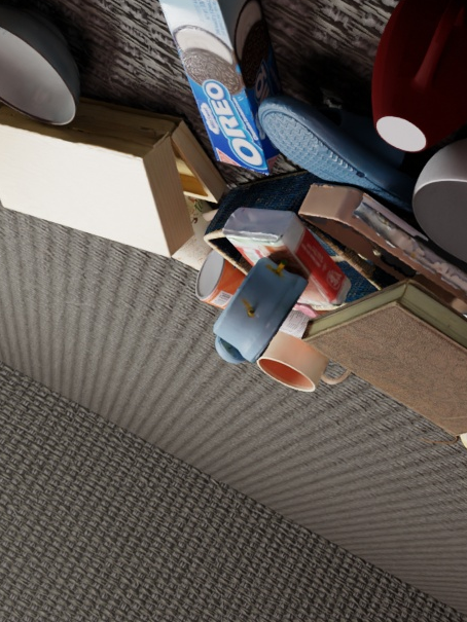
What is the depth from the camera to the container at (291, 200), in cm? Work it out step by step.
Opposite edges: (208, 222), (395, 281)
Real size across the view ≈ 19.9 cm
Size in pixels = √((395 − 208)² + (281 − 222)²) = 196 px
Focal length ≈ 940 px
Distance = focal length × real size ÷ size in pixels = 940 × 19.9 ÷ 196 = 95.4 cm
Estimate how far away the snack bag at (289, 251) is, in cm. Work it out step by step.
Opposite edges: (239, 208), (338, 306)
Real size across the view ≈ 13.0 cm
Size in pixels = √((338 − 239)² + (306 − 208)²) = 139 px
Distance = focal length × real size ÷ size in pixels = 940 × 13.0 ÷ 139 = 87.9 cm
